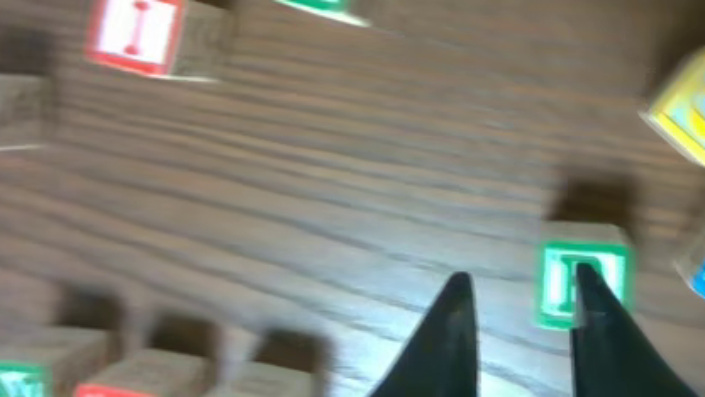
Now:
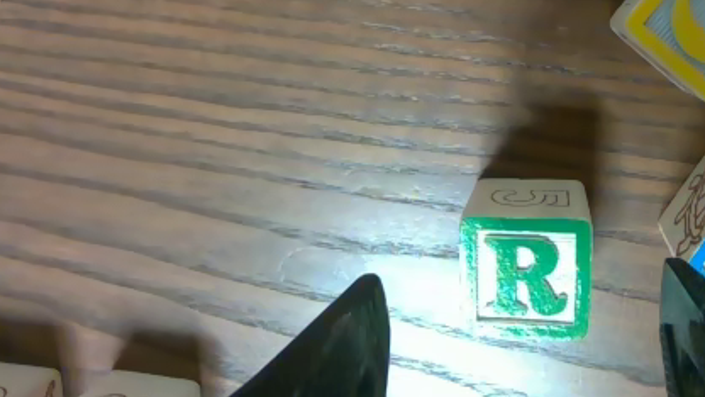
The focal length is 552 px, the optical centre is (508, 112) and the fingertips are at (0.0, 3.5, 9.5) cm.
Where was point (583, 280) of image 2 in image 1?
[627, 291]
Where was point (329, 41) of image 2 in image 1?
[444, 117]
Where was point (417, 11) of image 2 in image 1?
[509, 99]
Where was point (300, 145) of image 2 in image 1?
[414, 191]
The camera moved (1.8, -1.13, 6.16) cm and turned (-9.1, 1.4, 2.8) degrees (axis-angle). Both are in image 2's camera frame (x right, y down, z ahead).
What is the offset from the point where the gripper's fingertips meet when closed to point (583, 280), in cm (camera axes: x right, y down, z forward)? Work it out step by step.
Match in image 1: (627, 291)
Lens distortion: small
Without the rotation = (627, 291) rotated by (9.1, -1.4, -2.8) degrees = (615, 192)
Parallax in y = 192 - 280 = -88 px
Pixels from centre = 192 - 112 = 80 px
Depth = (focal length · move down - pixels from centre · move ahead) / parallax = (552 · (-1.13) - 80 · 6.16) / (-88) = (-623.76 - 492.8) / (-88) = -1116.56 / (-88) = 12.7 cm
Right of the camera = (x - centre x) · depth / focal length = (583 - 508) · 12.7 / 552 = 1.7 cm
Down from the camera = (y - centre y) · depth / focal length = (280 - 112) · 12.7 / 552 = 3.9 cm
From the fingertips = (right, down, depth) - fingertips = (1.7, 3.9, 12.7) - (0.0, 3.5, 9.5) = (1.7, 0.4, 3.2) cm
Between the fingers? no
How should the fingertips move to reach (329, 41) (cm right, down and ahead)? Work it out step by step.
Match in image 1: (444, 117)
Lens distortion: small
Without the rotation = (444, 117) rotated by (9.1, -1.4, -2.8) degrees = (428, 32)
Parallax in x = 428 - 329 = 99 px
Pixels from centre = 428 - 508 = -80 px
Depth = (focal length · move right - pixels from centre · move ahead) / parallax = (552 · 1.8 - (-80) · 6.16) / 99 = (993.6 - (-492.8)) / 99 = 1486.4 / 99 = 15.0 cm
Right of the camera = (x - centre x) · depth / focal length = (329 - 508) · 15.0 / 552 = -4.9 cm
Down from the camera = (y - centre y) · depth / focal length = (41 - 112) · 15.0 / 552 = -1.9 cm
From the fingertips = (right, down, depth) - fingertips = (-4.9, -1.9, 15.0) - (0.0, 3.5, 9.5) = (-4.9, -5.4, 5.5) cm
Between the fingers? no
